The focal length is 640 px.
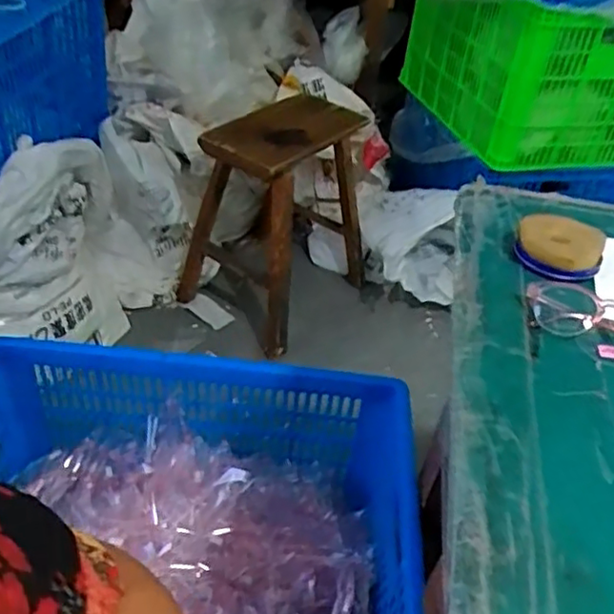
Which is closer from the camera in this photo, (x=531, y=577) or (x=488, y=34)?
(x=531, y=577)

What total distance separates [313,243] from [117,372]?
3.137ft

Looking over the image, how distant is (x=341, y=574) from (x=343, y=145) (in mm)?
907

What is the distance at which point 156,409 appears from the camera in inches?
40.43

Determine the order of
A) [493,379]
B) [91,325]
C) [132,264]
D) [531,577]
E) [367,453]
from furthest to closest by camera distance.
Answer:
[132,264] → [91,325] → [367,453] → [493,379] → [531,577]

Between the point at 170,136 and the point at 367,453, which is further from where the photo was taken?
the point at 170,136

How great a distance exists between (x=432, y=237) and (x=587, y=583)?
1.323 meters

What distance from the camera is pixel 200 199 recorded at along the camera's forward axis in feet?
5.140

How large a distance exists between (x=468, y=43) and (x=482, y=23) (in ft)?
0.194

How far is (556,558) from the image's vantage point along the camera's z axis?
13.83 inches

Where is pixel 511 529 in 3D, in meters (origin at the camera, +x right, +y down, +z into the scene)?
(0.116, 0.127, 0.363)

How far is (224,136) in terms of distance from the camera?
4.135 feet

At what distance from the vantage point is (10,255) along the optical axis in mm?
1208

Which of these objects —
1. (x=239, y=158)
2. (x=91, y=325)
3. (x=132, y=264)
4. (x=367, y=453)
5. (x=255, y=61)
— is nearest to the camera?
(x=367, y=453)

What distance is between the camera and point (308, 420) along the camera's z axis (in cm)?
105.1

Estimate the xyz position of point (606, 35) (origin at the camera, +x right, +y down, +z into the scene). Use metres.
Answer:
(0.663, -0.599, 1.409)

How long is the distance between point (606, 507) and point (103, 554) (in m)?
0.286

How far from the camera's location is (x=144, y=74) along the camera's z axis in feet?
5.330

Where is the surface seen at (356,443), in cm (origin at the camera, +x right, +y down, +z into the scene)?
(8.1, 22.7, 105.6)

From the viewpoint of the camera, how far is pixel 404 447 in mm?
985

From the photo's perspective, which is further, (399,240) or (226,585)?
(399,240)

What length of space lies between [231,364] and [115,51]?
1.021 metres

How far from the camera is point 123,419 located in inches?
41.27
